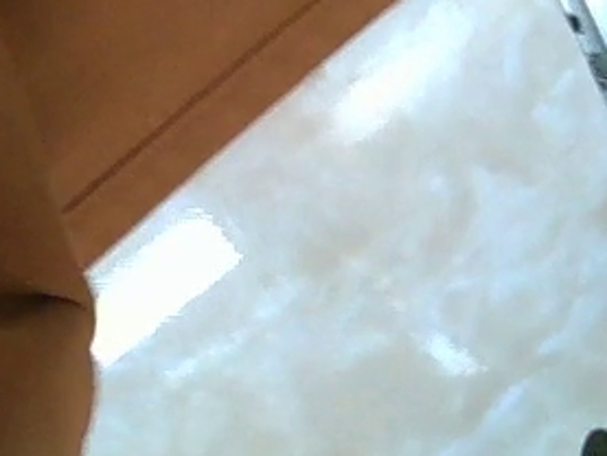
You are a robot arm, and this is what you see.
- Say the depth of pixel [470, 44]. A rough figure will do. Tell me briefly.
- The camera sees pixel [470, 44] at a depth of 212 mm.
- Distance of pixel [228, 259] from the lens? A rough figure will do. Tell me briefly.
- In camera coordinates, pixel [228, 259] has a depth of 201 mm.
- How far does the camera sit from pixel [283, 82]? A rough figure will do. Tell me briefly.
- The z-distance from the camera to pixel [283, 82] is 193 mm.
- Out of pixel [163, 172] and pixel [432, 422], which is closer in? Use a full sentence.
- For pixel [163, 172] versus pixel [432, 422], closer to the camera is pixel [163, 172].
